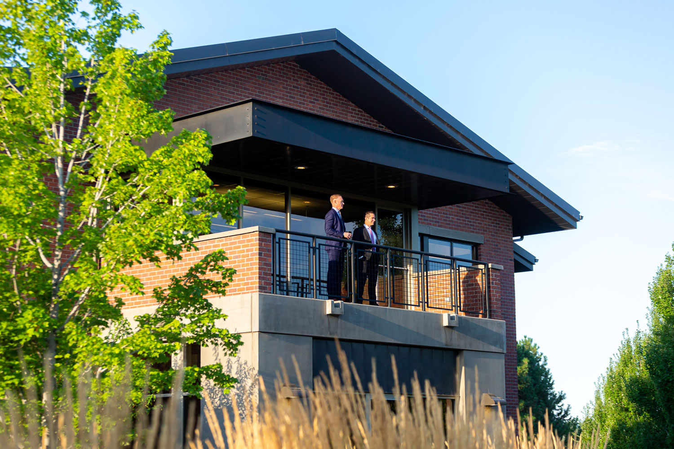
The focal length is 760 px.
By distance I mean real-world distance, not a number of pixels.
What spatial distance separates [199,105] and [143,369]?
7.04 m

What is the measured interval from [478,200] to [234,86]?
6.54 meters

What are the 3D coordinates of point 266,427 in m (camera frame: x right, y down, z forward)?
(-0.37, 1.08, 4.04)

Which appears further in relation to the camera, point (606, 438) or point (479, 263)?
point (479, 263)

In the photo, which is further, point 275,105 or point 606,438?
point 275,105

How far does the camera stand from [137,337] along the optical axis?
830 centimetres

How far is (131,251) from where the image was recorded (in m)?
8.36

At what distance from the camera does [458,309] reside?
46.5ft

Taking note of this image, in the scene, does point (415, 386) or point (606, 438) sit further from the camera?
point (606, 438)

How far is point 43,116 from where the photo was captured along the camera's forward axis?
8828 millimetres

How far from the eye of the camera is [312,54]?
14.9 metres

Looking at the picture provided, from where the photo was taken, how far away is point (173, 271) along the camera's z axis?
1162cm

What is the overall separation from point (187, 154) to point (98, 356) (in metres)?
2.50

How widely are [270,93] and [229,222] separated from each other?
20.5 ft

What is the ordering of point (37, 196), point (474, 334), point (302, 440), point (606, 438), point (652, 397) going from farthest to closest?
point (652, 397)
point (474, 334)
point (37, 196)
point (606, 438)
point (302, 440)

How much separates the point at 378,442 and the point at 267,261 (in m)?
6.57

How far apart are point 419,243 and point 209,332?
28.9 ft

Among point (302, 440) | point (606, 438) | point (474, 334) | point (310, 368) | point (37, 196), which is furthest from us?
point (474, 334)

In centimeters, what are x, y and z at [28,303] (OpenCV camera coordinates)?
(-339, 87, 839)

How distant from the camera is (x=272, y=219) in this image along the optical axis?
547 inches

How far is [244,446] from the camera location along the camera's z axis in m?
4.23

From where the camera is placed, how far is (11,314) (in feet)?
27.3

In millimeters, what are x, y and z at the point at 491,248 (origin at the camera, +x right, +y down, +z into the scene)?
(3810, 592, 18766)
